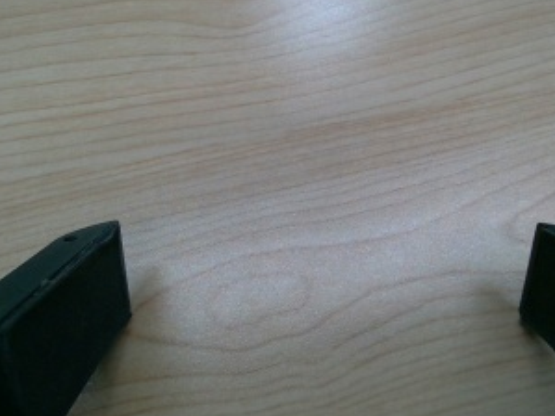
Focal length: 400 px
Give the depth of the spot at pixel [121, 340] relative to the camera. Answer: Approximately 3.7 inches.
Give the depth of the spot at pixel [162, 26] relative to the camera. Answer: Approximately 5.6 inches.
Give the depth of the spot at pixel [400, 279] relative to the camera. Answer: Approximately 3.9 inches.
Give the depth of the spot at pixel [552, 364] relative to the camera. Answer: Approximately 3.5 inches.
Give the depth of the spot at pixel [361, 62] relative to the camera. Answer: Approximately 5.2 inches.
Give the depth of the spot at pixel [212, 277] relative to the camera. Answer: Approximately 3.9 inches.
I'd like to know the distance between the spot at pixel [400, 279] and the spot at pixel [121, 340]. Answer: That's roughly 2.7 inches.
